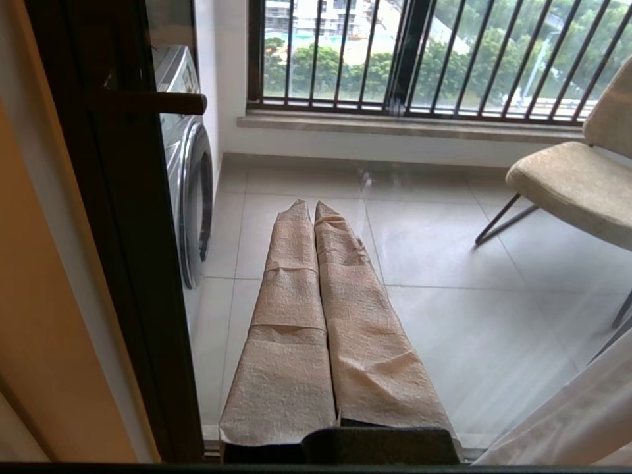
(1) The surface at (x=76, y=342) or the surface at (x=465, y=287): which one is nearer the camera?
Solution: The surface at (x=76, y=342)
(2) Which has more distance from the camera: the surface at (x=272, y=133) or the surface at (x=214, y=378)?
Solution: The surface at (x=272, y=133)
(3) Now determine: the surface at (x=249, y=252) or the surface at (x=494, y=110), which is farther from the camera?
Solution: The surface at (x=494, y=110)
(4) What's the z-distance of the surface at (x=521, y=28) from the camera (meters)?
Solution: Approx. 1.99 m
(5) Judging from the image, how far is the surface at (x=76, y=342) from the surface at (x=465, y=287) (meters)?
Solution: Approx. 1.45 m
